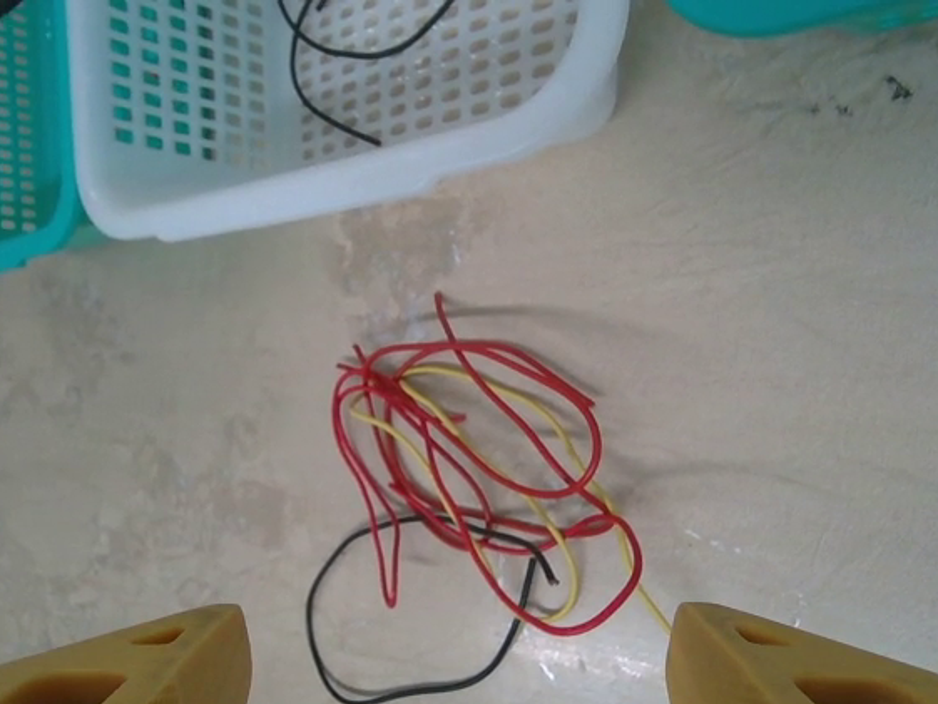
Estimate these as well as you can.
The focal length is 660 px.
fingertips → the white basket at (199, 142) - 12.7 inches.
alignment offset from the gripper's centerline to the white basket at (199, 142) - 5.4 inches left / 1.5 inches up.
